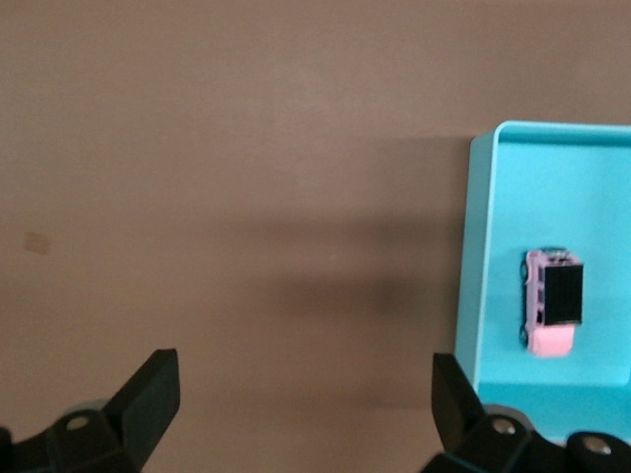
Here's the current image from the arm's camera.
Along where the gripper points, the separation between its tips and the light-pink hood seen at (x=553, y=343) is 30.4 centimetres.
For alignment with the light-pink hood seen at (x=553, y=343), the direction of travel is right.
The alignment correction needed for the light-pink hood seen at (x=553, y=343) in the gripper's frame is 25.7 centimetres right and 13.0 centimetres down.
